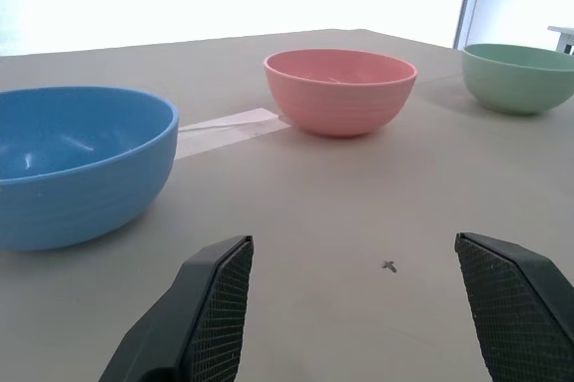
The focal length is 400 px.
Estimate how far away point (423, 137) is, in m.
0.387
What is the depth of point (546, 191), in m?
0.306
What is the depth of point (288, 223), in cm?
24.9
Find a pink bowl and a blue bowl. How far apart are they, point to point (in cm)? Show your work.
Pink bowl: pixel (333, 91), depth ≈ 31.9 cm
Blue bowl: pixel (87, 152), depth ≈ 28.2 cm
Gap in the image plane ≈ 18.8 cm
Depth gap = 31.9 - 28.2 = 3.7 cm
Straight-line distance = √(gap in the image plane² + depth gap²) = √(18.8² + 3.7²) = 19.2 cm
